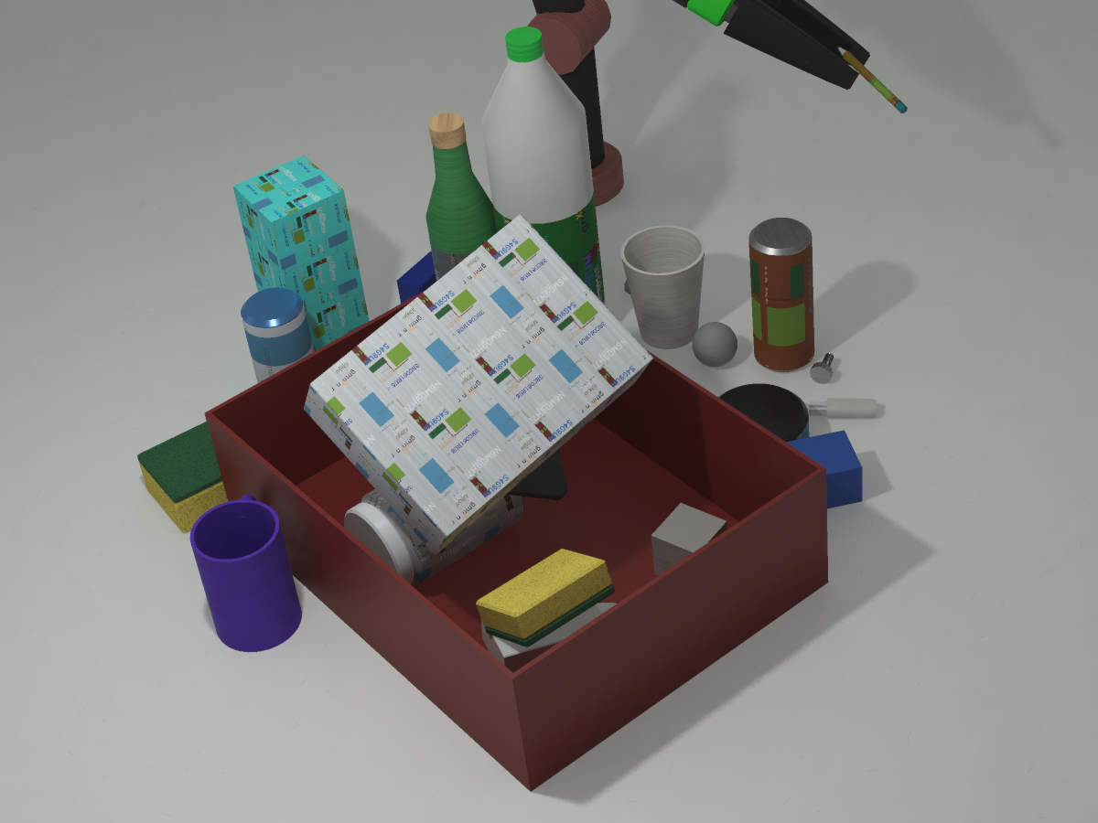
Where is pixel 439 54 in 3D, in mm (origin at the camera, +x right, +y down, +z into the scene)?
(-120, -393, 2312)

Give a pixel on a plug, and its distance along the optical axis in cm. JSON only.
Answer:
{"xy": [844, 408], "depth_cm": 177.8}

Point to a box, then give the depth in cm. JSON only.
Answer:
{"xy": [476, 383], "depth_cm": 156.7}

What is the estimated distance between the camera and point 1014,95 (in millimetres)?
2137

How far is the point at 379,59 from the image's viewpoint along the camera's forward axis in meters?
2.316

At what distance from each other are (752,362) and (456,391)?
1.263 ft

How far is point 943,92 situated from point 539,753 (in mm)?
964

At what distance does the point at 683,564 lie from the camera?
150.2 centimetres

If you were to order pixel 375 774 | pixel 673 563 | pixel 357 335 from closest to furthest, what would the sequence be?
pixel 375 774 → pixel 673 563 → pixel 357 335

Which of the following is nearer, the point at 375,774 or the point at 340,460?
the point at 375,774

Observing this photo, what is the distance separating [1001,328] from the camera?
1856mm

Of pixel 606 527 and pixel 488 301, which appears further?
pixel 606 527

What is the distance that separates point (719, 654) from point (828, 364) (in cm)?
34.6

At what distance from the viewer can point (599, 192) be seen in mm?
2047

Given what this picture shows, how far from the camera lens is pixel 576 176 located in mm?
1765

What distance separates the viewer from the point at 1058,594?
1.606 m

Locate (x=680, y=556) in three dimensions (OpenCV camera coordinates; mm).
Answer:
(102, 112, 1628)

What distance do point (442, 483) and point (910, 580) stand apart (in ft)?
1.246

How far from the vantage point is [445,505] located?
153.5 cm
